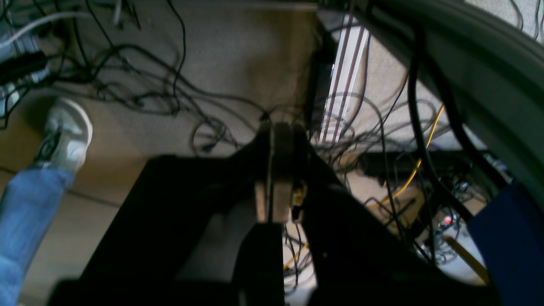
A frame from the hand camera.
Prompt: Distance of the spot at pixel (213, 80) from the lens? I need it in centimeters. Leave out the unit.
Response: 61.3

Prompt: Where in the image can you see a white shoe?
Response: (66, 134)

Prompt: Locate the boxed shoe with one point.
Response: Not visible

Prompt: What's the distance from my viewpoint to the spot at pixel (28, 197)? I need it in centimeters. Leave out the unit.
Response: 57.2

